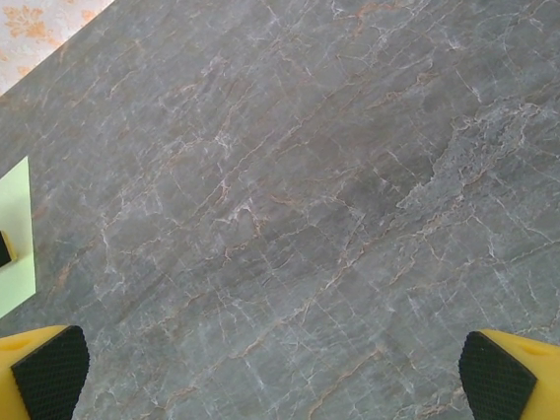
Depth comparison between pixel column 297, row 258 and pixel column 318, row 46: which is farther?
Pixel column 318, row 46
What's the camera depth reading for pixel column 227, row 59? Round it.
35 cm
What's the depth of pixel column 525, row 390 in this frame? Round it.
7 cm
Which has the larger distance to the camera, pixel column 46, row 105 or pixel column 481, row 0?
Pixel column 46, row 105
what is distance between pixel column 80, row 140 and pixel column 481, row 0
Round it.
40 cm
In this image, is pixel column 80, row 140 over 20 cm away from the camera? Write 1 for yes and 0 for no.
1
Next, the distance between pixel column 525, row 390 and pixel column 318, row 46. Round it.
29 cm
